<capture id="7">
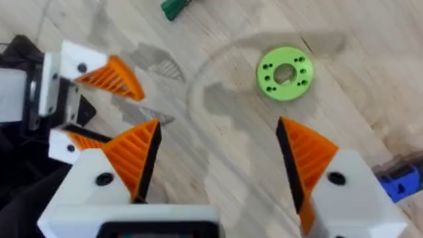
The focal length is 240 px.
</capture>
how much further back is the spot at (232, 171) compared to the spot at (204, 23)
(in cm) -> 7.0 centimetres
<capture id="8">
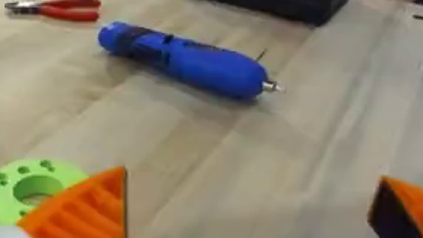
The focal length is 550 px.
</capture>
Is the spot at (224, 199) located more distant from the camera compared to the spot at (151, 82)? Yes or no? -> No
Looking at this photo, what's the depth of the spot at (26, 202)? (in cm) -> 41.1 centimetres
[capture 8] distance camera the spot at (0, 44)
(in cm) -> 65.6 centimetres
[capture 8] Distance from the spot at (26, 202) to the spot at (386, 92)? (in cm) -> 42.7 centimetres
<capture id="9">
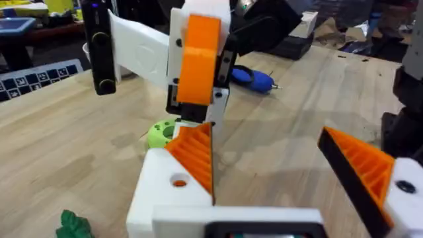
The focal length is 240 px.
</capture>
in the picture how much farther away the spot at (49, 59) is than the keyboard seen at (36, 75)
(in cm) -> 160.6 centimetres
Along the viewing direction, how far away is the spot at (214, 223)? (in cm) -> 11.6 centimetres
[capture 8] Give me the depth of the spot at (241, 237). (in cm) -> 42.0 centimetres
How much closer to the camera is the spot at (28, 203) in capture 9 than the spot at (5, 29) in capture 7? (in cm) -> 14.1 centimetres
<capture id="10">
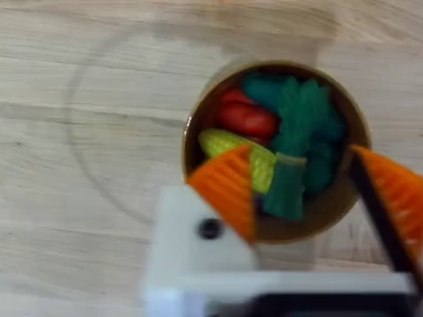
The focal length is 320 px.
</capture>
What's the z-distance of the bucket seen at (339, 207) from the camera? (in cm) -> 25.9 centimetres
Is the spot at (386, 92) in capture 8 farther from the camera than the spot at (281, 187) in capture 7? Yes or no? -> Yes
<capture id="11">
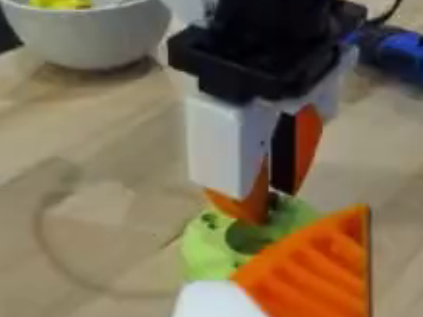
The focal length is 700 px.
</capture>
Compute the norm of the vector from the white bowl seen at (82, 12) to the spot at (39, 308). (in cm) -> 26.3 centimetres
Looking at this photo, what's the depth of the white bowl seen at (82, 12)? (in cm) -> 59.2 centimetres
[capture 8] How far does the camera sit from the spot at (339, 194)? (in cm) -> 48.2 centimetres
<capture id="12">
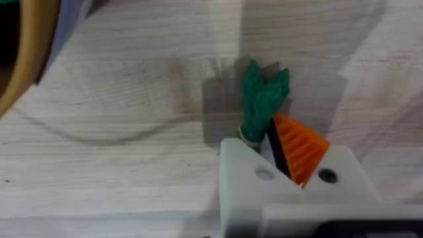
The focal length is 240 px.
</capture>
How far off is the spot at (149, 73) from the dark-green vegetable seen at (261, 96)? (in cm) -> 8.5 centimetres
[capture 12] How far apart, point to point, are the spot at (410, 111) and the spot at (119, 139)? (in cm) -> 24.1 centimetres
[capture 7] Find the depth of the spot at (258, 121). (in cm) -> 44.6 centimetres
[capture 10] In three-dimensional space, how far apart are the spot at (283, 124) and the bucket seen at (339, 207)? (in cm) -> 8.2 centimetres
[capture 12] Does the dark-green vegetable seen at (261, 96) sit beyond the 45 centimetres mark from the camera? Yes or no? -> No
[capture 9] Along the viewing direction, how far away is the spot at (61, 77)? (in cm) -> 141.5 centimetres
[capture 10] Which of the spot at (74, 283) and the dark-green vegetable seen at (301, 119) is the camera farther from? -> The spot at (74, 283)
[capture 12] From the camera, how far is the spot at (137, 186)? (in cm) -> 23.3 centimetres
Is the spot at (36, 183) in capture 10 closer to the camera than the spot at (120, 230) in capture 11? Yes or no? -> Yes
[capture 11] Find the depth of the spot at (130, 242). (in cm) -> 45.9 centimetres
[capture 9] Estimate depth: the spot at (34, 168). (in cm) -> 36.8 centimetres
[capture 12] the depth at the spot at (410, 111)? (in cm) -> 19.5 centimetres
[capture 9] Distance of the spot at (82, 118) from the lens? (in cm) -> 47.6 centimetres
